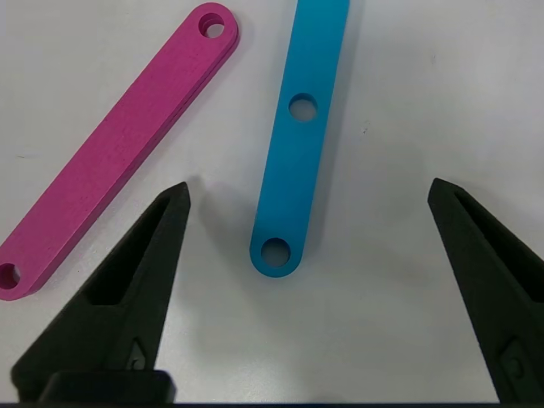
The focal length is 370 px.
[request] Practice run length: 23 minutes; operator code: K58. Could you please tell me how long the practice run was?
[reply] The practice run was 23 minutes long.
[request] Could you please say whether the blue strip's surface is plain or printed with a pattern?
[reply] The blue strip's surface looks plain, with no printed pattern.
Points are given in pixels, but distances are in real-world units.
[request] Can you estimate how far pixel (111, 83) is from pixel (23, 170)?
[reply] 5 cm
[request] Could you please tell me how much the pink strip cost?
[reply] I'm sorry, but the photo doesn't show what the pink strip cost.
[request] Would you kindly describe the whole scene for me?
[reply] A pink strip and a blue strip, both with rounded ends and round holes, lie on a pale surface. Two dark gripper fingers reach in from the lower left and the right, and neither is holding a strip.
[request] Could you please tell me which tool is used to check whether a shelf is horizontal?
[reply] A spirit level.
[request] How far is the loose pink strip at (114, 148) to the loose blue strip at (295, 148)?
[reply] 6 cm
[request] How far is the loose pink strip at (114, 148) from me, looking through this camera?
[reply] 13 cm
